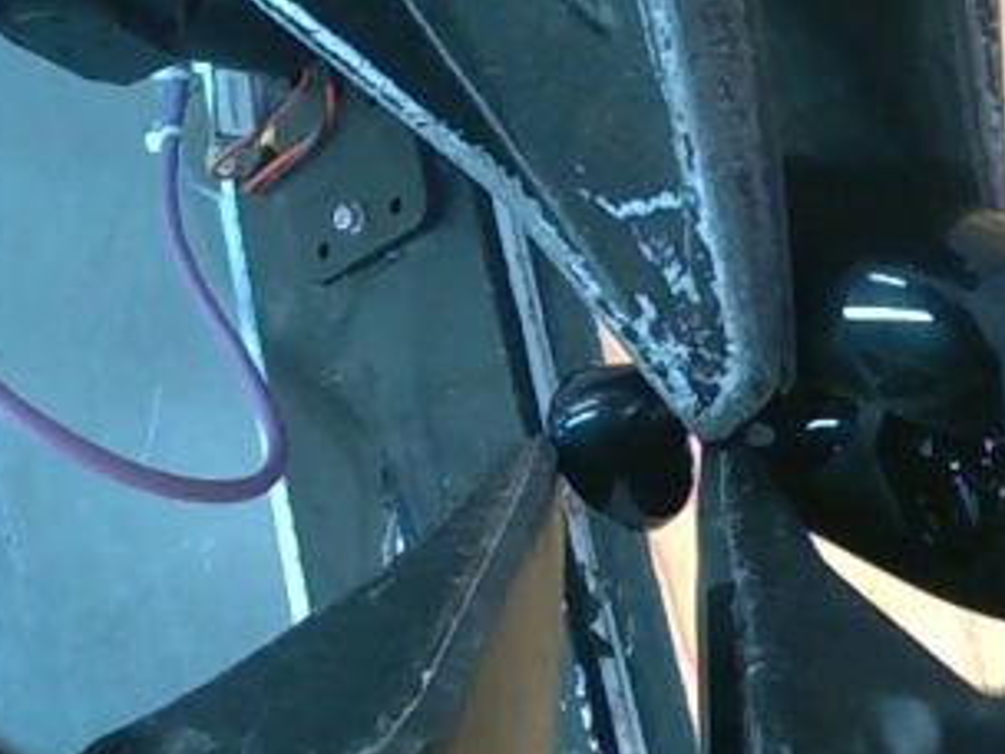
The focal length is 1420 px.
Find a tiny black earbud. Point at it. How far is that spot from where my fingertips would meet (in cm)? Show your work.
Where the fingertips would meet: pixel (619, 478), depth: about 14.9 cm
Tiny black earbud: pixel (616, 438), depth: about 13.8 cm
Ahead = object depth - fingertip depth = 13.8 - 14.9 = -1.1 cm
Right of the fingertips: about 0.0 cm
Down from the fingertips: about -0.5 cm
Distance = sqrt(ahead^2 + right^2 + down^2) = sqrt((-1.1)^2 + 0.0^2 + (-0.5)^2) = 1.2 cm
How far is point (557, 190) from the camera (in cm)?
12.5
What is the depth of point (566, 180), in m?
0.123
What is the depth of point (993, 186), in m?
0.128
